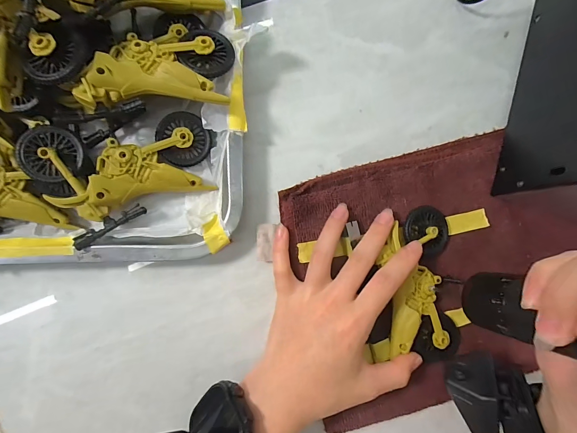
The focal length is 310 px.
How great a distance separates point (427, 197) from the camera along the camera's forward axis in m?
0.256

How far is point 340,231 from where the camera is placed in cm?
23.6

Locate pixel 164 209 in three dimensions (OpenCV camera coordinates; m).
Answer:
(-0.094, -0.005, 0.237)

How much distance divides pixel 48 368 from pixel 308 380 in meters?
0.187

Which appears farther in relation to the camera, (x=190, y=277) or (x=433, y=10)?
(x=433, y=10)

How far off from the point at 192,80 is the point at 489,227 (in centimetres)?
25.6

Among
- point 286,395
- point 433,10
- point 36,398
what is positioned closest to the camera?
point 286,395

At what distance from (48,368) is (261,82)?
268mm

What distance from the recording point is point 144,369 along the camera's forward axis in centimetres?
24.3

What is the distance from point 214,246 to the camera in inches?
8.78

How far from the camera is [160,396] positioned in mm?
242

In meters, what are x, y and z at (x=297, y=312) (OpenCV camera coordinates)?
(0.006, 0.069, 0.226)

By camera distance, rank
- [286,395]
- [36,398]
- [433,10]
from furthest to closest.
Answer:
[433,10]
[36,398]
[286,395]

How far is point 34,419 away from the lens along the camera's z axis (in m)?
0.227

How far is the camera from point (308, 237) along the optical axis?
0.802 feet

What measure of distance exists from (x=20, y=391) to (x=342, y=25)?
1.226ft

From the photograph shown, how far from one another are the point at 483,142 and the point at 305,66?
0.541 feet

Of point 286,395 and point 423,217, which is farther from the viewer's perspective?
point 423,217

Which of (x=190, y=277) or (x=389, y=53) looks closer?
(x=190, y=277)

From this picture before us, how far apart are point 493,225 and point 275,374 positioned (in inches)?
8.36

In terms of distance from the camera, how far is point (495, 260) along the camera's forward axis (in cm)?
26.0

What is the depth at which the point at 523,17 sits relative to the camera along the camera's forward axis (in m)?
0.278

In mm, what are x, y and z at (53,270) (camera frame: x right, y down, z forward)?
(-174, 40, 231)
